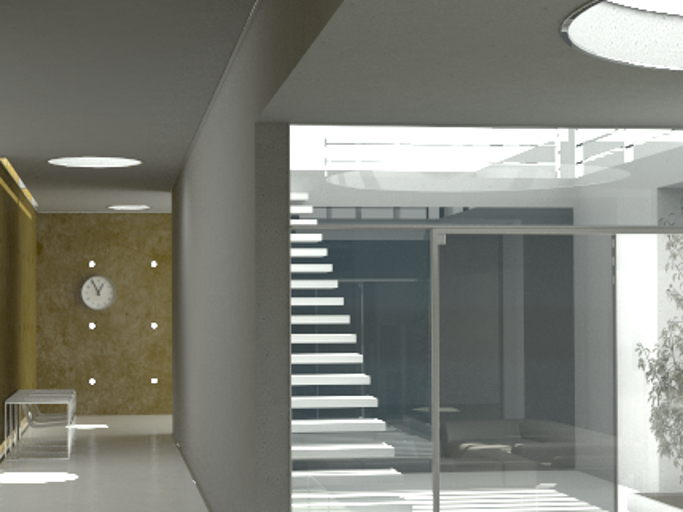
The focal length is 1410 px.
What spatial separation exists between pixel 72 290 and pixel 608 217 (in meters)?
15.5

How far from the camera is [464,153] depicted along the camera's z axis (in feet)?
26.8

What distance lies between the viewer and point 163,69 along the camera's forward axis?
968cm

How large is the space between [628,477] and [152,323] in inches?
604

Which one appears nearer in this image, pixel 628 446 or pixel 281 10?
pixel 281 10

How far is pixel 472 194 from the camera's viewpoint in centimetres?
818

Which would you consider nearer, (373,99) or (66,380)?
(373,99)

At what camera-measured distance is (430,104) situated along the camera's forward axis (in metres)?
7.37

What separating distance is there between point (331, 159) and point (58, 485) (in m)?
6.42

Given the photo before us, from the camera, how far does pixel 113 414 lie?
22638mm

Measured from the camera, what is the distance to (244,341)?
8636 mm

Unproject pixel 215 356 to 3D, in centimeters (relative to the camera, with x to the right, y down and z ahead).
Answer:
(-99, 79, 1104)

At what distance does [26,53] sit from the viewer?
9037mm

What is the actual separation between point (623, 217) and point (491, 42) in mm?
2871

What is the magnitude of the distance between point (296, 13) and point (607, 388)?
3.24 meters

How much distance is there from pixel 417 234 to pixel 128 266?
15.2 m

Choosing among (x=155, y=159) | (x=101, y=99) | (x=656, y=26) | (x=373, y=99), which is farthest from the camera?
(x=155, y=159)

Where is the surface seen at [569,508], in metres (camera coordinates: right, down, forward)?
(1.31, 1.46, 8.15)

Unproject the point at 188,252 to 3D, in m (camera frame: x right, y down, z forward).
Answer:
(-1.62, -0.04, 14.94)

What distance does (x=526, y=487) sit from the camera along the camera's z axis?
8.11 metres

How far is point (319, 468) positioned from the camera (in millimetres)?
7970

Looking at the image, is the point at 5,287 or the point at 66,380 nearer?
the point at 5,287

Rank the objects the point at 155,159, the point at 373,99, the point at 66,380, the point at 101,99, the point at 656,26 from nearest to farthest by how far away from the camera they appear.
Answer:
the point at 656,26
the point at 373,99
the point at 101,99
the point at 155,159
the point at 66,380
